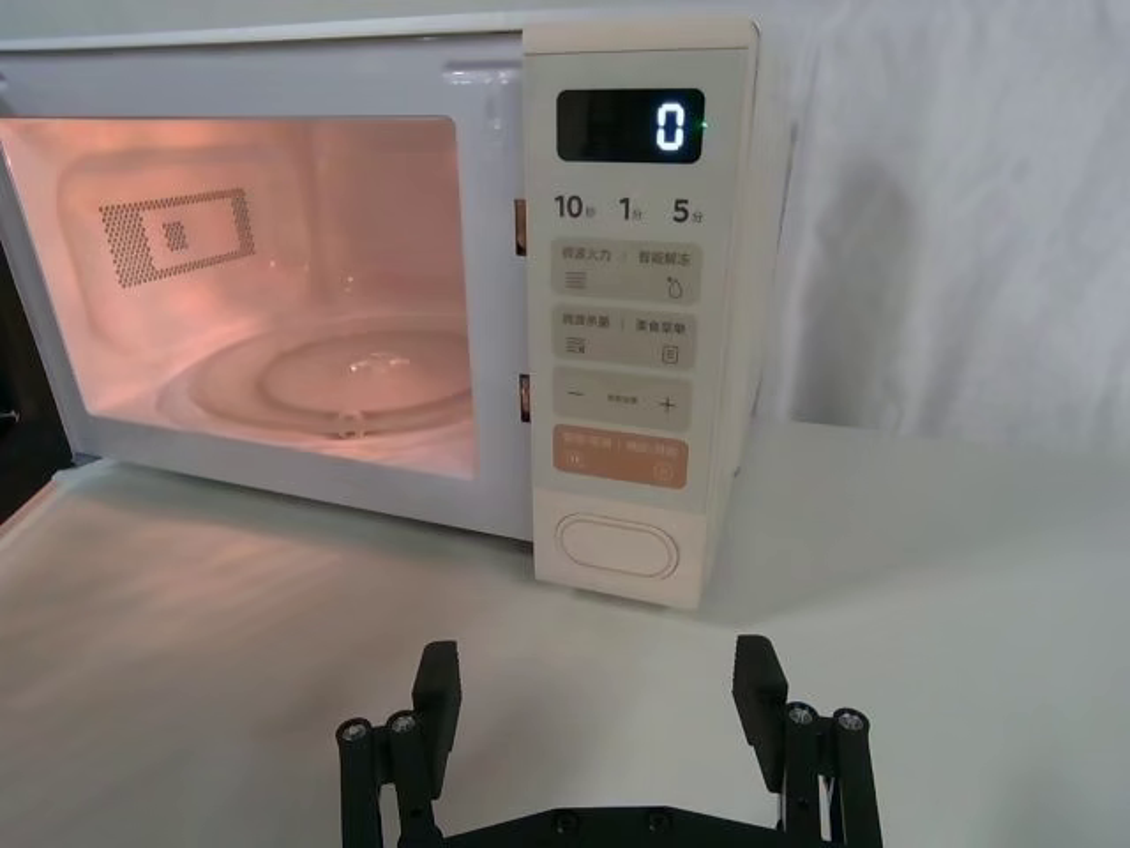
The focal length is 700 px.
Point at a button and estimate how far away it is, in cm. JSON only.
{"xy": [618, 546], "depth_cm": 31.5}
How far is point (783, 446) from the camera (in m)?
0.50
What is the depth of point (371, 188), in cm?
61.5
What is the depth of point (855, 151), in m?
0.53
